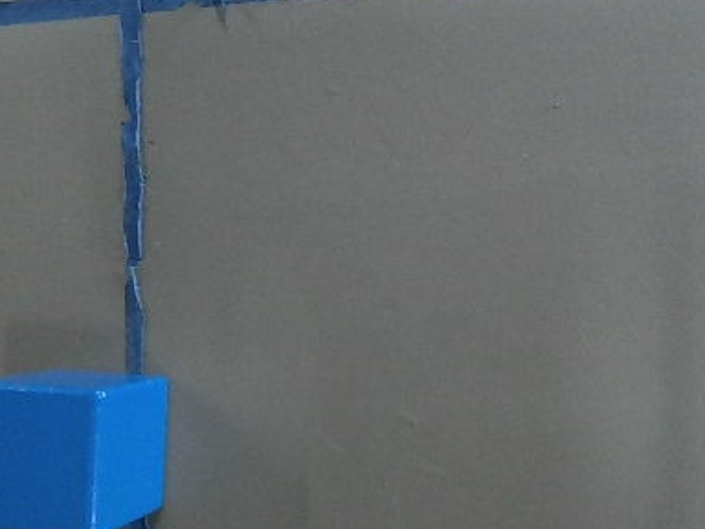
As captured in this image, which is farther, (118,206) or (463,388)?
(118,206)

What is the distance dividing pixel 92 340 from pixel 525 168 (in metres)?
0.18

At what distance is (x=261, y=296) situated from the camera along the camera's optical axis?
32.8cm

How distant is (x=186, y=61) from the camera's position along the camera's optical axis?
1.108 ft

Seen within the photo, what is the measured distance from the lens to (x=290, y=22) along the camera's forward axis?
0.33m

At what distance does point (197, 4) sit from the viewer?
1.107 feet

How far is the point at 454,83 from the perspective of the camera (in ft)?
1.02

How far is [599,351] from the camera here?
29.7 cm

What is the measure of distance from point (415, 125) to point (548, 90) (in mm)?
50

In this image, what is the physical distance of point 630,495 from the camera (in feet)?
0.96

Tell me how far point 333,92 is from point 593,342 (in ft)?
0.44

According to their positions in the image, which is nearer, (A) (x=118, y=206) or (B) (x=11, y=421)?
(B) (x=11, y=421)

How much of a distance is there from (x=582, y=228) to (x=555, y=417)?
69 millimetres

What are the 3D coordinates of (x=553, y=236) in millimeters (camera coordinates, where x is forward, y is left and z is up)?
(302, -73, 10)

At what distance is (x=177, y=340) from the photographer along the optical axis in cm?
33.6

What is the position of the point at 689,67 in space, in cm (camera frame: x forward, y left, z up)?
(29.2, -11.9, 7.0)

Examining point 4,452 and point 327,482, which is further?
point 327,482

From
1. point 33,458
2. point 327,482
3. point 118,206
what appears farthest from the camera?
point 118,206

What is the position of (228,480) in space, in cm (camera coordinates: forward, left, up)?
(32.9, 4.7, -8.3)

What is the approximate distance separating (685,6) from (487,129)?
8.2 cm

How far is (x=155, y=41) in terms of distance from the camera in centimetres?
34.1

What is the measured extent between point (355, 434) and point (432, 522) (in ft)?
0.14

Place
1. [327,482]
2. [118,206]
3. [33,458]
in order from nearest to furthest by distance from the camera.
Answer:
[33,458] < [327,482] < [118,206]
